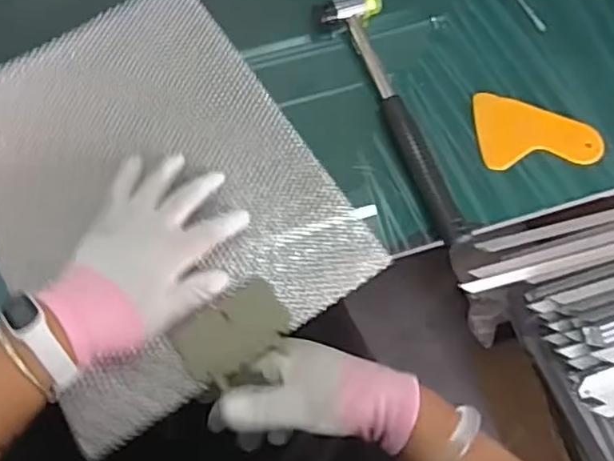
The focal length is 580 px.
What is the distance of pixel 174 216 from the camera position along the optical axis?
1.467ft

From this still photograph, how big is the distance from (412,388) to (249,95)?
267 millimetres

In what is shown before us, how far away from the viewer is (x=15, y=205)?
1.491 feet

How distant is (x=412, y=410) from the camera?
438mm

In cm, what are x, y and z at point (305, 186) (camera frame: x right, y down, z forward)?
(-0.5, -3.9, 50.2)

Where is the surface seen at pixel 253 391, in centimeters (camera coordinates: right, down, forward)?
(-4.2, 11.1, 42.6)

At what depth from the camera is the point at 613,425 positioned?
0.689 meters

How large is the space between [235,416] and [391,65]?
76.2 cm

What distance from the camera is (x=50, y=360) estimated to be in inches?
14.54

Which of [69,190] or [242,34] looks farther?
[242,34]

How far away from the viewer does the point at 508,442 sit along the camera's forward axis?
1.016 meters

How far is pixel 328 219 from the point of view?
498 millimetres

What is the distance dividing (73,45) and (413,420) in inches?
16.33

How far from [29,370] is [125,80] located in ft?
0.869

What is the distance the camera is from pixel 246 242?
18.85 inches

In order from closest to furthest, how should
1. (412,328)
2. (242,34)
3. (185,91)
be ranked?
(185,91)
(242,34)
(412,328)

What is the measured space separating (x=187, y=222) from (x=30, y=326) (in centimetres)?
14.0

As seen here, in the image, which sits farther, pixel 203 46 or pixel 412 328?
pixel 412 328

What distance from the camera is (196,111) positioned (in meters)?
0.501

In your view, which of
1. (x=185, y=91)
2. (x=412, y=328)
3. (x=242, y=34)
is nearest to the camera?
(x=185, y=91)

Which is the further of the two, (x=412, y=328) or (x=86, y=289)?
(x=412, y=328)

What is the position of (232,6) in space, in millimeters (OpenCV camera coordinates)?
(-102, -304, 745)

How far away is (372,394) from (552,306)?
1.091 ft
